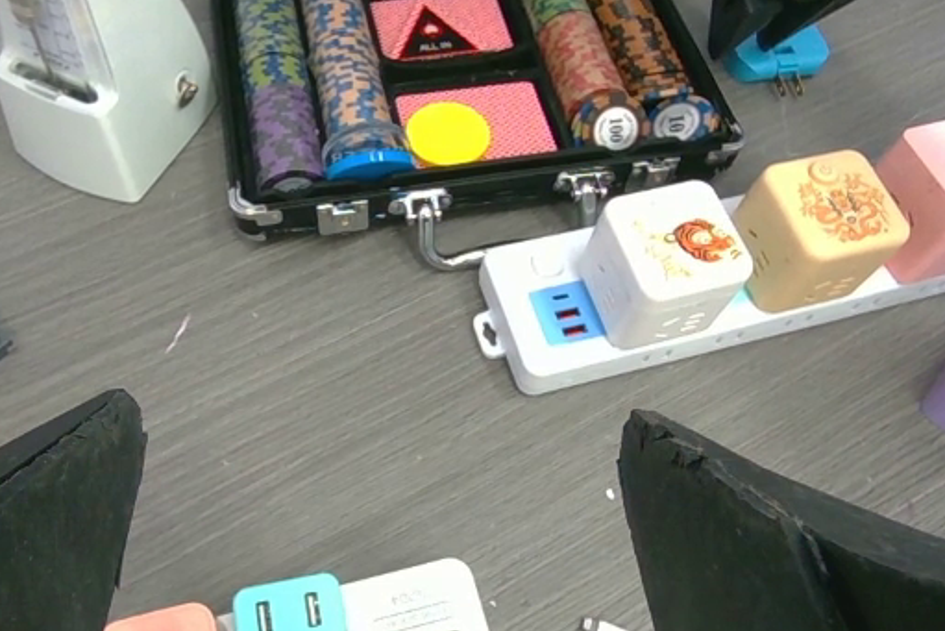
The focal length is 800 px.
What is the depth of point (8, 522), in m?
0.097
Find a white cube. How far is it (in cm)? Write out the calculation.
Position in the image: (666, 261)
Edge pixels: (590, 293), (736, 230)
Size in pixels = √((736 − 590)² + (293 − 230)²) = 159 px
Actual size ≈ 7.3 cm
Distance = focal length × actual size ÷ size in pixels = 800 × 7.3 ÷ 159 = 36.7 cm
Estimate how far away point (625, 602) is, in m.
0.372
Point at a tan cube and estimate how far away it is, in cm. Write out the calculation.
Position in the image: (820, 219)
Edge pixels: (806, 159), (837, 296)
Size in pixels = √((837 − 806)² + (296 − 159)²) = 140 px
Actual size ≈ 7.1 cm
Distance = focal length × actual size ÷ size in pixels = 800 × 7.1 ÷ 140 = 40.6 cm
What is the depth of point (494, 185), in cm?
44.7
